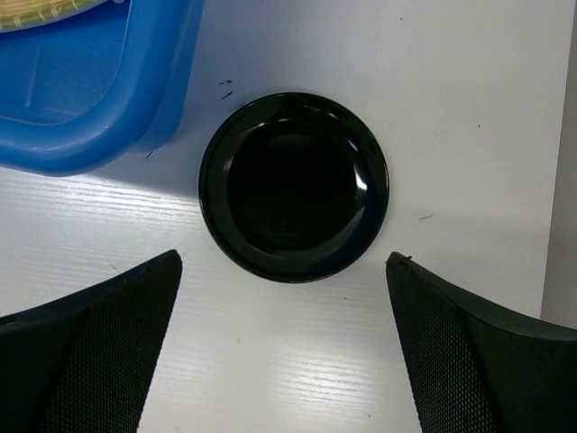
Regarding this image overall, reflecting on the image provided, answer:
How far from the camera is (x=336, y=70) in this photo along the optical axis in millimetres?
299

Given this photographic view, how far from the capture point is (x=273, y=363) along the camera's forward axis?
0.294m

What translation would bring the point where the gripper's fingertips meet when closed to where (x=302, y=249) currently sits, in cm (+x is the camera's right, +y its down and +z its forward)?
(1.1, 0.9, 13.5)

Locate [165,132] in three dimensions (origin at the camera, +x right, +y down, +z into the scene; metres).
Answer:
(-0.095, -0.059, 0.255)

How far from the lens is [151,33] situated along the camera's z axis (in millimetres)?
149

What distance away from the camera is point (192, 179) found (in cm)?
29.2

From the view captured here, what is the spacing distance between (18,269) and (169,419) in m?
0.174

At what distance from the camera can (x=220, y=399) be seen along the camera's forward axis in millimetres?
292

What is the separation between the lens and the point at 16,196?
0.932 ft

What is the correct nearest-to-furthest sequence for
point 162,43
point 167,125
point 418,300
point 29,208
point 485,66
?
point 418,300 → point 162,43 → point 167,125 → point 29,208 → point 485,66

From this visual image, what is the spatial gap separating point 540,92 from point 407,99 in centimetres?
12.0

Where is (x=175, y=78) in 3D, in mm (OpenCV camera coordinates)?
(-83, -93, 240)

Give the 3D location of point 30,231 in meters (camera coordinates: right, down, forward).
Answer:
(-0.217, 0.014, 0.284)

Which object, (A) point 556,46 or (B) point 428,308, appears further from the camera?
(A) point 556,46

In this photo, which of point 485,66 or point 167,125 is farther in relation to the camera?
point 485,66

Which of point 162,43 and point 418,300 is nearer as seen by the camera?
point 418,300

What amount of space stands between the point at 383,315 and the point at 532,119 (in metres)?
0.215

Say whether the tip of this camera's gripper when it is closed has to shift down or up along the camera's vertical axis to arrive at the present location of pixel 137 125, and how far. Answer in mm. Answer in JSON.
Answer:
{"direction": "up", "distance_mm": 57}

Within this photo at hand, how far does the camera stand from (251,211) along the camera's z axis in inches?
11.20

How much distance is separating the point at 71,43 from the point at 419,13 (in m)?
0.292

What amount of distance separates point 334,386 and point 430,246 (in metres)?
0.143

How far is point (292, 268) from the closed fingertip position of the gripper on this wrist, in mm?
133

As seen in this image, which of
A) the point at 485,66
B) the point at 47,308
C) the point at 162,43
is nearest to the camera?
the point at 47,308

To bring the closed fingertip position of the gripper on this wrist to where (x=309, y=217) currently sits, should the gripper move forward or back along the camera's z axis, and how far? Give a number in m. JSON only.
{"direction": "forward", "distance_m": 0.138}

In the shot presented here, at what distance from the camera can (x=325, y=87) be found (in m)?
0.298

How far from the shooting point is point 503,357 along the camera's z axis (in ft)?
0.216

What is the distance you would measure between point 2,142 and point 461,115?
314 mm
